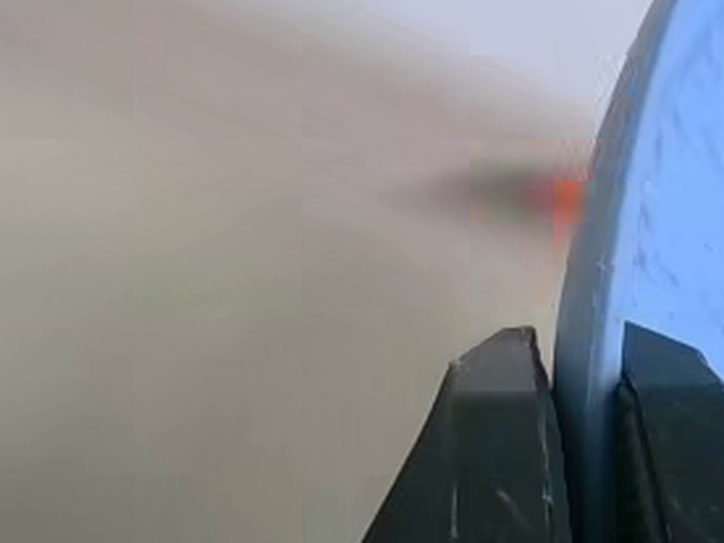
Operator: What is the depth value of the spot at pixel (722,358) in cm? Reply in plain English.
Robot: In camera coordinates, the spot at pixel (722,358) has a depth of 11.7 cm.
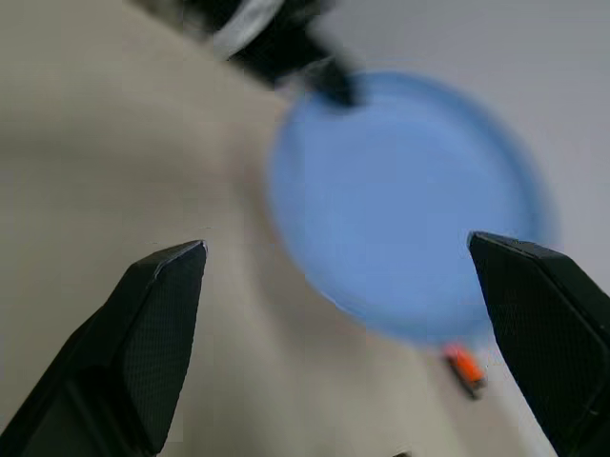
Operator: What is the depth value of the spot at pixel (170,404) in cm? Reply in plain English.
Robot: In camera coordinates, the spot at pixel (170,404) has a depth of 7.5 cm.
